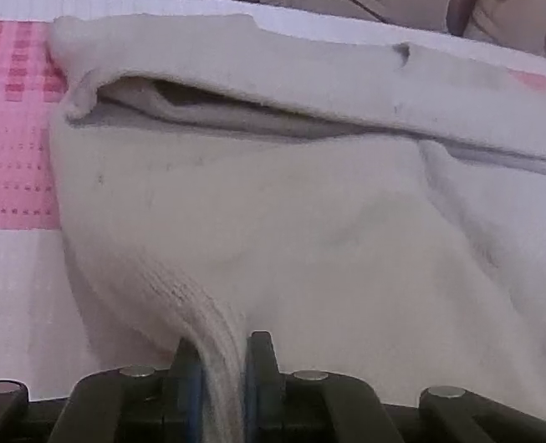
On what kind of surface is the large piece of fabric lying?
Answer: A white and pink patterned surface
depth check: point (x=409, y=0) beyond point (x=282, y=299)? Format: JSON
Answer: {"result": true}
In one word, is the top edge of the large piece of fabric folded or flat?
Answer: Folded
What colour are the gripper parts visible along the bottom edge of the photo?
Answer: The gripper parts are black.
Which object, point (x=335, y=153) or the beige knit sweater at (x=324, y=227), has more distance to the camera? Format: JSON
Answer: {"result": "point (x=335, y=153)"}
